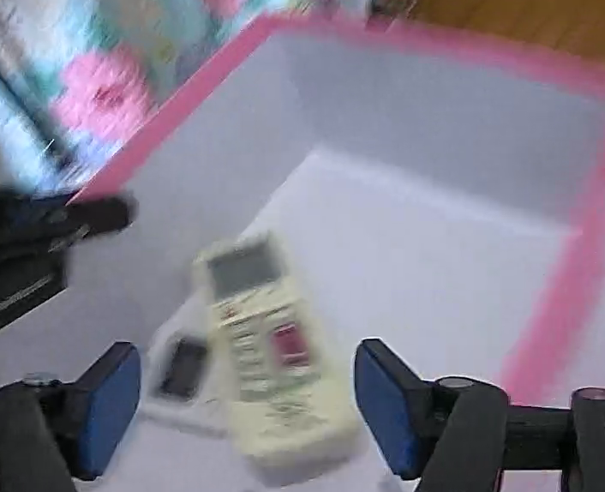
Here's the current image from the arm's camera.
[request] I want to know how far the cream remote control near (276, 355) is from the camera. Roughly is fine. Write numbers in words.
[reply] twenty-eight centimetres
[request] Where along the depth axis is the point at (61, 363), counting from the camera? Roughly is fine. Write numbers in words.
[reply] thirty centimetres
[request] How much distance separates the camera from the point at (443, 59)? Roughly is fine. Write numbers in words.
[reply] twenty-nine centimetres
[request] Say whether the point at (188, 68) is located less than 170 centimetres from the camera that shot this.
[reply] yes
[request] which of the point at (227, 307) and the point at (344, 108) does the camera see from farther away
[reply] the point at (344, 108)
[request] Estimate how far the cream remote control near (276, 355) lies from the point at (61, 363) in the physical scene. Roughly is fine. Write numbers in words.
[reply] eleven centimetres
[request] Could you estimate how far the point at (8, 366) is from the camera? Roughly is fine. Write numbers in words.
[reply] twenty-seven centimetres
[request] What's the range from the camera to the point at (219, 247)? Roughly is fine. Write numbers in words.
[reply] thirty-four centimetres
